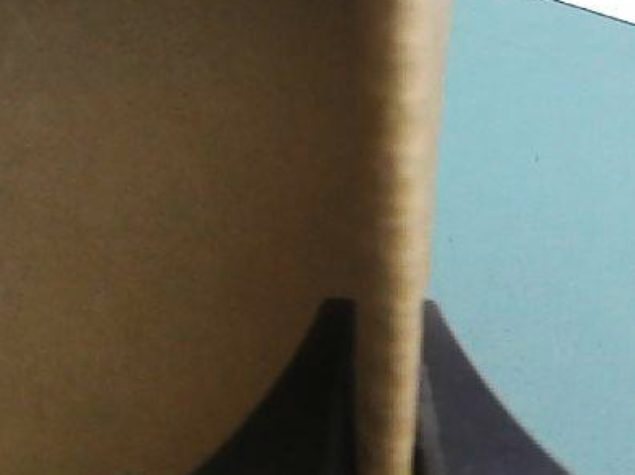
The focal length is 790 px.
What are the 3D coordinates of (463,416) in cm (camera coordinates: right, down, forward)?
(1.6, 1.9, 8.8)

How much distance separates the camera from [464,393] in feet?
0.303

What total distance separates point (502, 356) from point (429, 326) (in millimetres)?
367

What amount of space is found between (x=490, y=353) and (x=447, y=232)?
0.076 metres

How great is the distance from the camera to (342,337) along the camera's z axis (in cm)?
10.6

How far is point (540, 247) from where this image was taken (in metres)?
0.491

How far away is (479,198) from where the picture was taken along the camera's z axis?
49.9cm

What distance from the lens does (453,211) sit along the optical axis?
49.3cm

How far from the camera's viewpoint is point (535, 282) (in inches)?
18.98

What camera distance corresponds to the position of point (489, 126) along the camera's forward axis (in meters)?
0.520

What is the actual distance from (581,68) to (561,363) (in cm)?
21.5

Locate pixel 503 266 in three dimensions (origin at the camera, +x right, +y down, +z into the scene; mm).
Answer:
(113, 18, 483)

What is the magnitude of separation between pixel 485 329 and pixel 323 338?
0.376 m

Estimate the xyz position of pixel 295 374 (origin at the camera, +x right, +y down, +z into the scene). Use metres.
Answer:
(-0.002, 0.016, 0.097)

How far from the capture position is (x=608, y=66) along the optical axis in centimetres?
55.3

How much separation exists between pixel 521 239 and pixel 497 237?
0.016 meters

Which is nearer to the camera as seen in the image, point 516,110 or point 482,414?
point 482,414

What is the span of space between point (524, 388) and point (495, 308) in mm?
48

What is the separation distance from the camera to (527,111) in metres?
0.529
